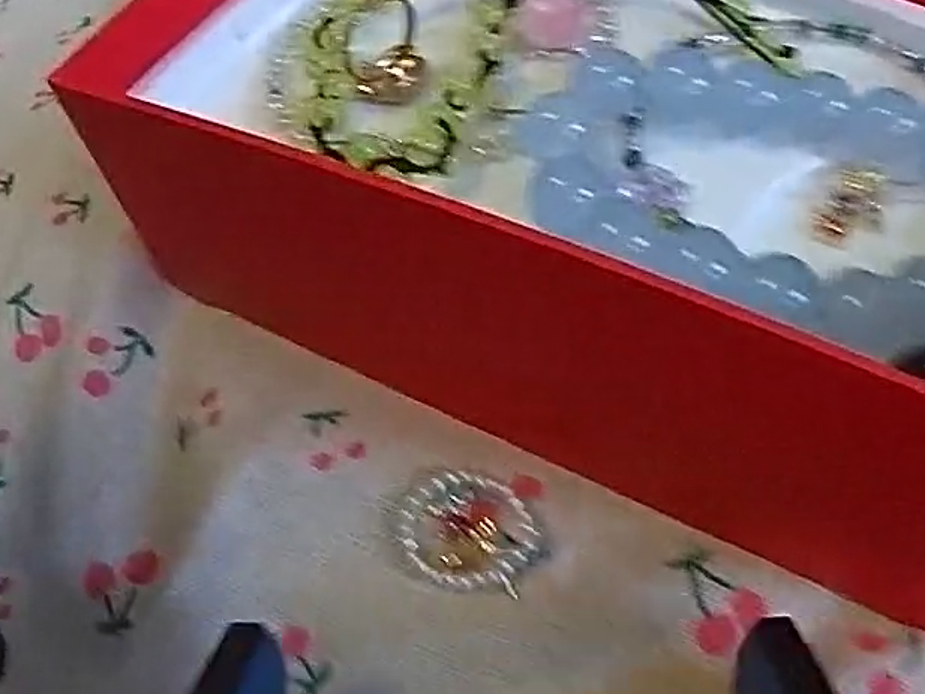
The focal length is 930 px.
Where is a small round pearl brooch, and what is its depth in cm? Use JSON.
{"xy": [468, 531], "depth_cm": 14.6}
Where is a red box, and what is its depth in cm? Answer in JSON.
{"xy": [598, 352], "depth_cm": 11.5}
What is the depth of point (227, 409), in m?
0.165
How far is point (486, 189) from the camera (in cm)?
13.3
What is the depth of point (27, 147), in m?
0.210
